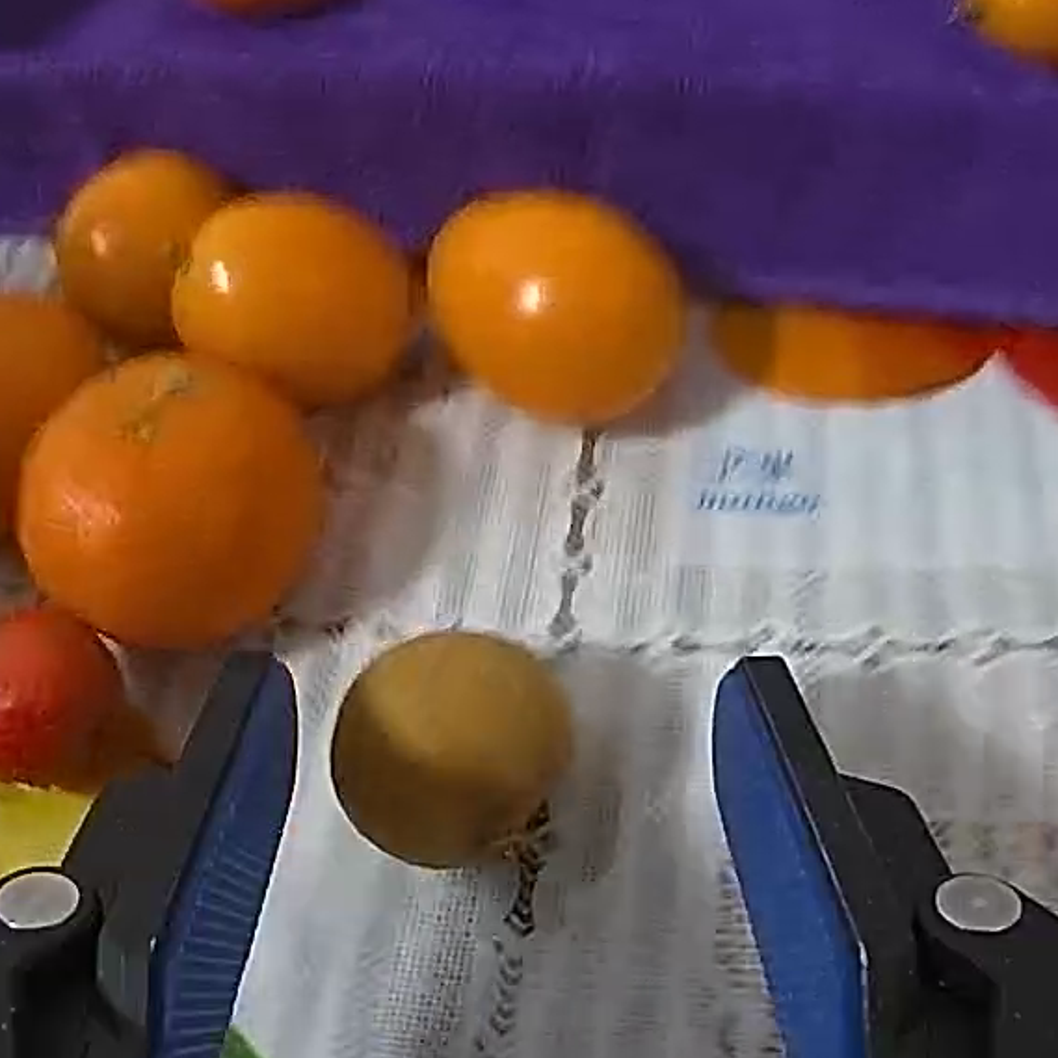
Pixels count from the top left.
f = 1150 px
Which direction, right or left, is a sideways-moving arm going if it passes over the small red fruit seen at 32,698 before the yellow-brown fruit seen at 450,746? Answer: Right
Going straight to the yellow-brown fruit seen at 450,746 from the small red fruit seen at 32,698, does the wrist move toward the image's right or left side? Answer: Right
